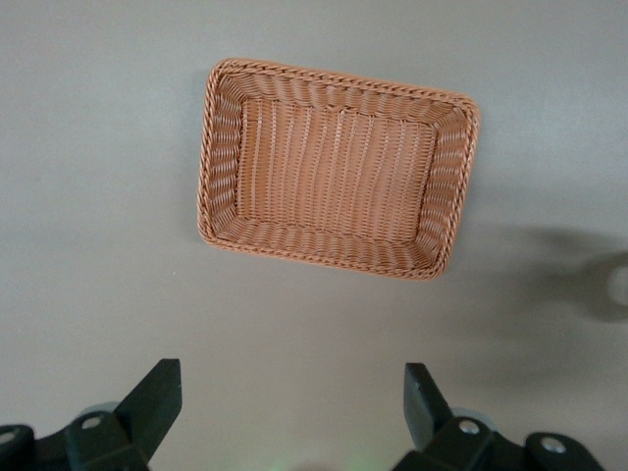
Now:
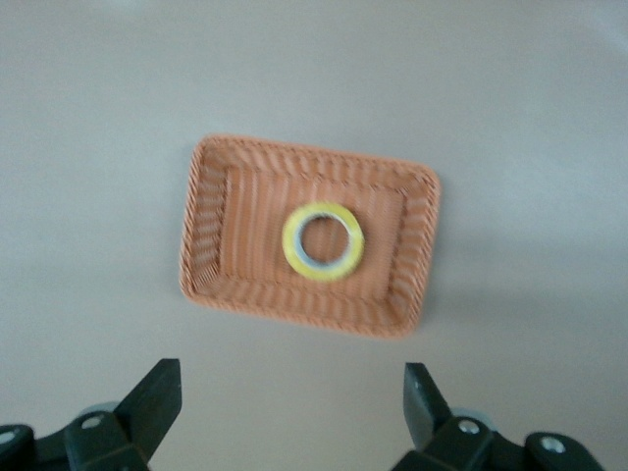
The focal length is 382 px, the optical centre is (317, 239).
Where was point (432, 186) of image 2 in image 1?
[472, 119]
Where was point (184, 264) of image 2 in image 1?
[202, 205]
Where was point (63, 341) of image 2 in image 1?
[75, 288]
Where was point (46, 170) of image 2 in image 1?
[38, 102]
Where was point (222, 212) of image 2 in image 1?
[238, 149]
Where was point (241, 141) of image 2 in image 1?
[262, 68]
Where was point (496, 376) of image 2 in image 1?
[518, 315]
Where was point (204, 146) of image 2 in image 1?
[220, 73]
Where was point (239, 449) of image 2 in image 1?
[262, 389]
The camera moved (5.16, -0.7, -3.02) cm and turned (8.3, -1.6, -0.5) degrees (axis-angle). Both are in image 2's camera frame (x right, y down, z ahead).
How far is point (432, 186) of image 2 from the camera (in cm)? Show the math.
Same point in image 1: (472, 119)
Lens distortion: small
Without the rotation = (472, 119) rotated by (-8.3, 1.6, 0.5) degrees = (480, 178)
Parallax in x = 480 - 432 = 48 px
Pixels from centre = 480 - 317 = 163 px
Depth = (focal length * move right - pixels from centre * move ahead) / parallax = (382 * 5.16 - 163 * (-3.02)) / 48 = (1971.12 - (-492.26)) / 48 = 2463.38 / 48 = 51.3 cm
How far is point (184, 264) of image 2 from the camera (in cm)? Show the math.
Same point in image 1: (202, 205)
Lens distortion: small
Without the rotation = (202, 205) rotated by (-8.3, 1.6, 0.5) degrees = (214, 260)
Parallax in x = 214 - 184 = 30 px
Pixels from centre = 214 - 317 = -103 px
Depth = (focal length * move right - pixels from centre * move ahead) / parallax = (382 * 5.16 - (-103) * (-3.02)) / 30 = (1971.12 - 311.06) / 30 = 1660.06 / 30 = 55.3 cm
